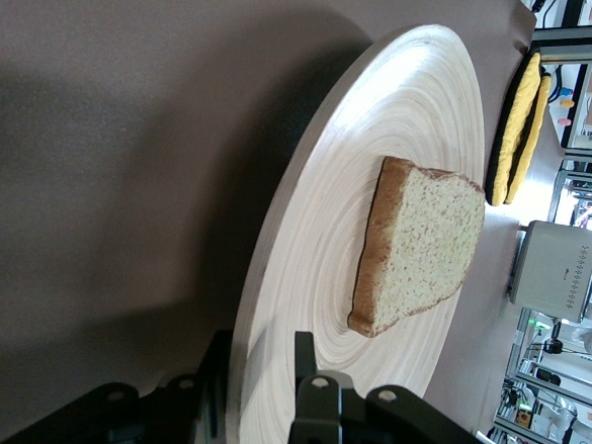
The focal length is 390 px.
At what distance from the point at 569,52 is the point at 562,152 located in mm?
1205

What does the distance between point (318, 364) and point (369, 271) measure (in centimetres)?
6.5

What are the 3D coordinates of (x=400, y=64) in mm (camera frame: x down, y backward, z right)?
(-76, -190, 50)

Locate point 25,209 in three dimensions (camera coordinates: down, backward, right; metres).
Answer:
(-0.003, -0.107, -0.075)

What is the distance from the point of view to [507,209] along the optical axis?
80.7cm

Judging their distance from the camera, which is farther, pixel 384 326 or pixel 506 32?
pixel 506 32

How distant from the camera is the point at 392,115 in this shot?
22.1cm

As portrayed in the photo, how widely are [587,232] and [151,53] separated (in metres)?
1.19

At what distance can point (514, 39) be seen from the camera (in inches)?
21.28

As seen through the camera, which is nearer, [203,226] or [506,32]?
[203,226]

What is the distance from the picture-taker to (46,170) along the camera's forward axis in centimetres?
10.9

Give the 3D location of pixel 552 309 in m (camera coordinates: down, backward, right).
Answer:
(0.237, -1.058, 0.687)

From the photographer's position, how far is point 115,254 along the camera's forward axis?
0.13 m

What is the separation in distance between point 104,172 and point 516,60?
634mm

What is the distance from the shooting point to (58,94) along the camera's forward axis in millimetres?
108

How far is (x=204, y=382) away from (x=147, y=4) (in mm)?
120

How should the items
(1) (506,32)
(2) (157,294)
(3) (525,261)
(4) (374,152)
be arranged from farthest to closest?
(3) (525,261)
(1) (506,32)
(4) (374,152)
(2) (157,294)

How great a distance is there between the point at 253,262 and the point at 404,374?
0.824 ft

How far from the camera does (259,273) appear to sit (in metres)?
0.13

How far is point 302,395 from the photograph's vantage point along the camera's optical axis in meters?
0.11

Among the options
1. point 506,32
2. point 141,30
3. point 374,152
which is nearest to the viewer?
point 141,30

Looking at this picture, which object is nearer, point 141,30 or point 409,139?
point 141,30

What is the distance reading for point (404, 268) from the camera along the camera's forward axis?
266 mm
